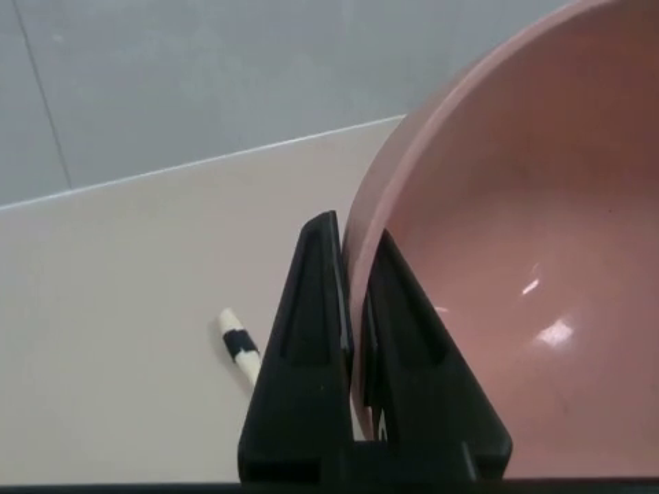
- Which has the larger distance to the camera, the surface at (332, 299) or the surface at (604, 177)?
- The surface at (604, 177)
- distance from the surface at (604, 177) to the surface at (202, 133) (centimeters)? A rough figure will do.
- ~57 centimeters
- Please compute the straight-line distance between the surface at (239, 218) and the surface at (434, 276). Report lengths in centimeters. A rough figure will do.
- ~46 centimeters
